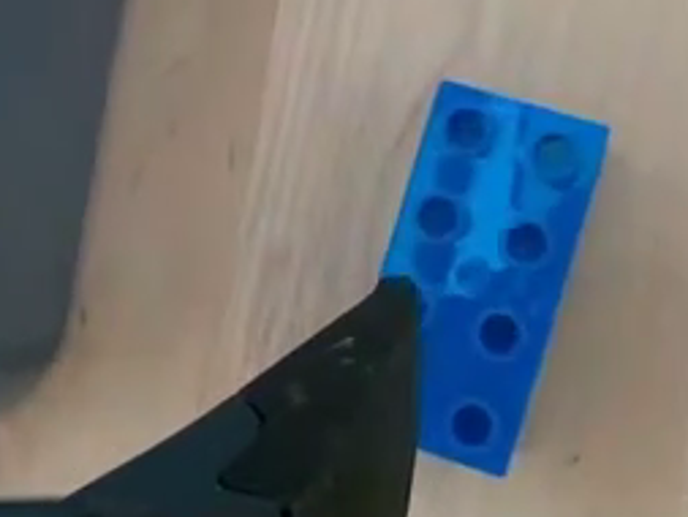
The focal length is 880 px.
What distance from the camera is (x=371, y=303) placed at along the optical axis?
0.331 ft

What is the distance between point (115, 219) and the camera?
0.192m

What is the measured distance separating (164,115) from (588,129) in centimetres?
9.0

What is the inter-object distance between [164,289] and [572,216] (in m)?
0.086

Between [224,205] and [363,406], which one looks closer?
[363,406]

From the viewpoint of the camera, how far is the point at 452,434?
0.150 m

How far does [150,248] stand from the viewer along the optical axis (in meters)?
0.190

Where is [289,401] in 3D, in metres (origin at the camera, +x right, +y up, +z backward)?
(-0.004, -0.012, -0.077)

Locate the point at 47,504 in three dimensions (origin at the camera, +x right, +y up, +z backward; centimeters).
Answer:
(-1.2, -1.0, -4.0)

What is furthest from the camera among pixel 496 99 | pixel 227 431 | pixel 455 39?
pixel 455 39

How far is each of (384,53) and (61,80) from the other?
2.41 inches

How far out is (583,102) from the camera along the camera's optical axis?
165mm

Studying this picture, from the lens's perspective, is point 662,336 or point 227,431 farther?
point 662,336

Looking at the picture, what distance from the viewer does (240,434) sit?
7.1 centimetres

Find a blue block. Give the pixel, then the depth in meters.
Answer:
[499,273], 0.149 meters

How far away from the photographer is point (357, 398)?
0.250 feet

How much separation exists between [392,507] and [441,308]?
0.064m

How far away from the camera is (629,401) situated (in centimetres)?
16.2
